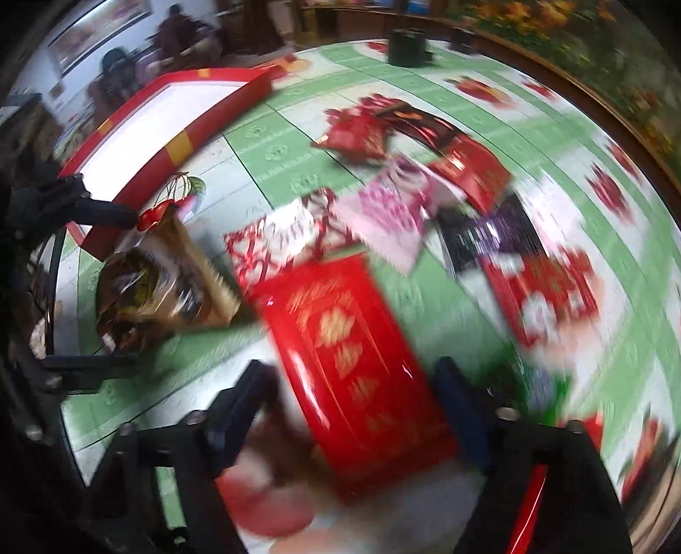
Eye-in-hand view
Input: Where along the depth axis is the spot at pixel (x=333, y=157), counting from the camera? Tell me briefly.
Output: The spot at pixel (x=333, y=157) has a depth from the camera of 19.1 centimetres.
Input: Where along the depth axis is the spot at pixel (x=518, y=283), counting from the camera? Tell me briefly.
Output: The spot at pixel (x=518, y=283) has a depth from the camera of 12.0 centimetres.
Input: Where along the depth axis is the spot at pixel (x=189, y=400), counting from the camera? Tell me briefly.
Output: The spot at pixel (x=189, y=400) has a depth from the camera of 11.8 centimetres.
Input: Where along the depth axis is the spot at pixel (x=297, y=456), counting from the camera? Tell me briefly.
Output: The spot at pixel (x=297, y=456) has a depth from the camera of 10.5 centimetres.
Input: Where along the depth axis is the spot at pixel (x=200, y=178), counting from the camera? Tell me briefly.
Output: The spot at pixel (x=200, y=178) has a depth from the camera of 19.6 centimetres.
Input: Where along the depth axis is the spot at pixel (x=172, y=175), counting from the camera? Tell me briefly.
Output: The spot at pixel (x=172, y=175) has a depth from the camera of 20.6 centimetres.
